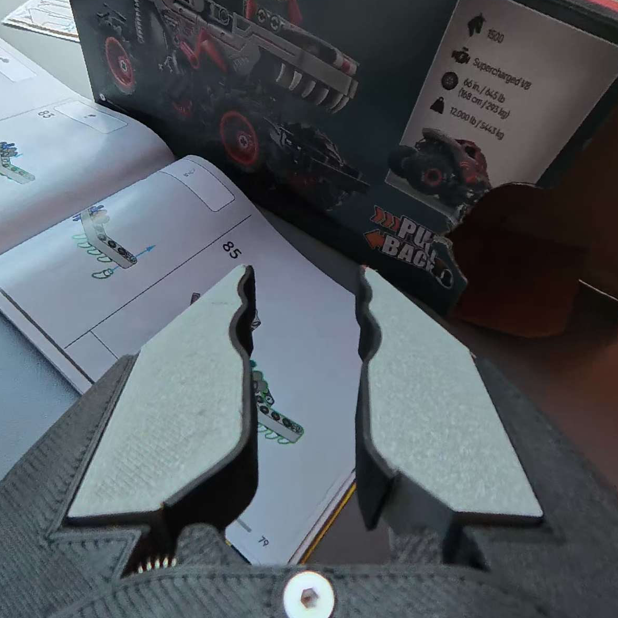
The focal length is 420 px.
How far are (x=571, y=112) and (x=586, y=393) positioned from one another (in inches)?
5.78

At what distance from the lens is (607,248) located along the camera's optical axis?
0.246 m

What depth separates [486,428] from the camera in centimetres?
7.7

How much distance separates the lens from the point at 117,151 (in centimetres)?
23.7

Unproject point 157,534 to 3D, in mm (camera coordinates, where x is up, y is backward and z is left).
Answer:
(-33, -62, 22)

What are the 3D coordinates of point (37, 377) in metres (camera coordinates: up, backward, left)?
(-0.028, -0.175, 0.113)

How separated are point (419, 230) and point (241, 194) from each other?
0.325ft

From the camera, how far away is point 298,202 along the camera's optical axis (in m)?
0.233

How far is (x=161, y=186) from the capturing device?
0.723 feet

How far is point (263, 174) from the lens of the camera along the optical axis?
0.234 meters

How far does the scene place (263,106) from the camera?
20.3 centimetres

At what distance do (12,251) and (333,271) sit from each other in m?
0.156

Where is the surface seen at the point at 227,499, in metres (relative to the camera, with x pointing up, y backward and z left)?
(-0.032, -0.071, 0.014)

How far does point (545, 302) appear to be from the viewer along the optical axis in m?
0.230

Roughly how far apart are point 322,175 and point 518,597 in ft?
0.626

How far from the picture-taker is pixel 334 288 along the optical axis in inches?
8.99
